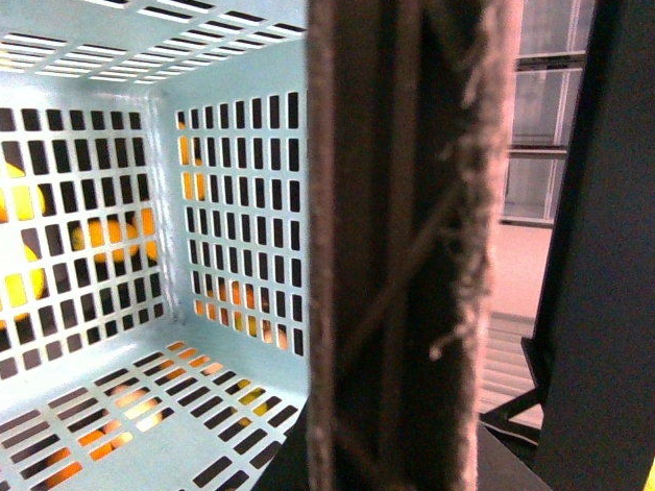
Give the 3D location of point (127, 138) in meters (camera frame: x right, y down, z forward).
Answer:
(-0.146, -0.079, 0.304)

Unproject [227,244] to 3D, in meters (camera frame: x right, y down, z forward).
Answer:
(-0.076, -0.001, 0.317)

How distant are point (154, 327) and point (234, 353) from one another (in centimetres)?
7.6

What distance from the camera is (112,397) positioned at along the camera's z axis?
0.285 meters

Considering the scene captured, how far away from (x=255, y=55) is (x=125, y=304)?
215 millimetres

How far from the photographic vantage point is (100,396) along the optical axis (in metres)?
0.285

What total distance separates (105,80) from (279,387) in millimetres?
244

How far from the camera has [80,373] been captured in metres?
0.301

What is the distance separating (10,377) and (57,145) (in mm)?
156

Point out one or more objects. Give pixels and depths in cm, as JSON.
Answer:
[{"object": "slotted basket floor", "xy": [151, 414], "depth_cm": 27.2}]

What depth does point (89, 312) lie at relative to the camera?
0.308m

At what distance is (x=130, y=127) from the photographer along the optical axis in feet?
1.009

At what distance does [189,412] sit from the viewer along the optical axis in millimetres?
276

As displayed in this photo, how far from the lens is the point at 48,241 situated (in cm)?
27.4

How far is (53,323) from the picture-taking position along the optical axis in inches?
11.39
